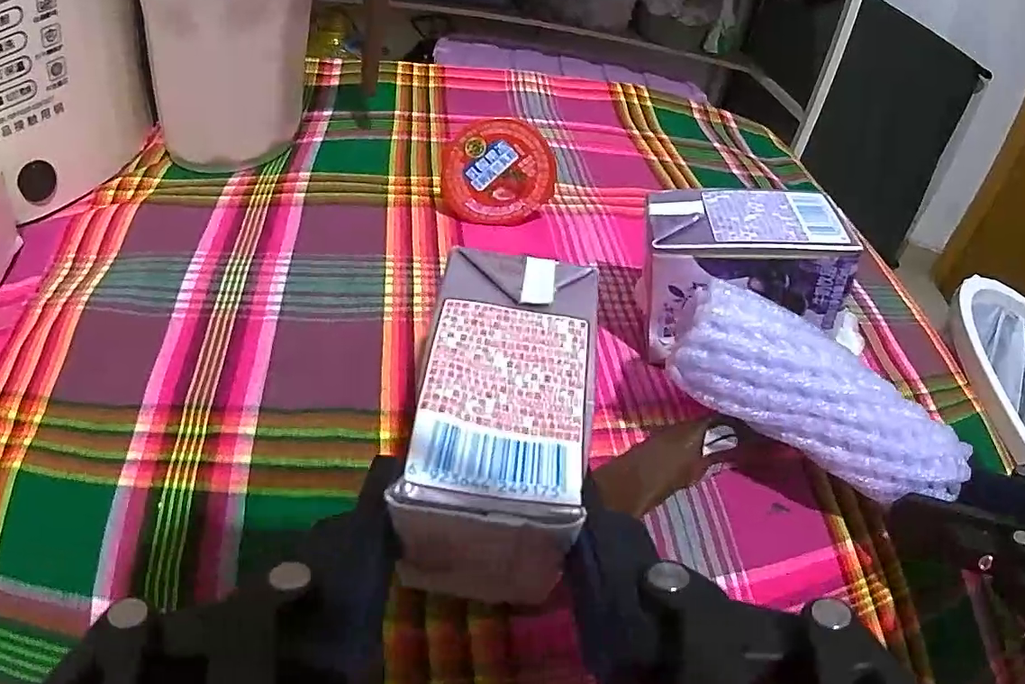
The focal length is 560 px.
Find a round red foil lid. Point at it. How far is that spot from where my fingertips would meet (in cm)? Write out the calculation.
Where the fingertips would meet: at (474, 471), depth ~ 13.1 cm
Round red foil lid: at (498, 171), depth ~ 21.9 cm
Forward = object depth - fingertip depth = 21.9 - 13.1 = 8.8 cm
Right of the fingertips ~ 0.9 cm
Down from the fingertips ~ -9.8 cm
Total distance = sqrt(forward**2 + right**2 + down**2) = sqrt(8.8**2 + 0.9**2 + (-9.8)**2) = 13.2 cm
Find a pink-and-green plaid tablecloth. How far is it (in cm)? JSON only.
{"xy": [141, 357], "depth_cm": 15.8}
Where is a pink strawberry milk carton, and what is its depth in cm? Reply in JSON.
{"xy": [503, 391], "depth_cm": 10.7}
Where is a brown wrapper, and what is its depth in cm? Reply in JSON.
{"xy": [654, 460], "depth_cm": 14.5}
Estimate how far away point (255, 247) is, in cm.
20.2
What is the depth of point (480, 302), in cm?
12.3
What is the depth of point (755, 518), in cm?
14.8
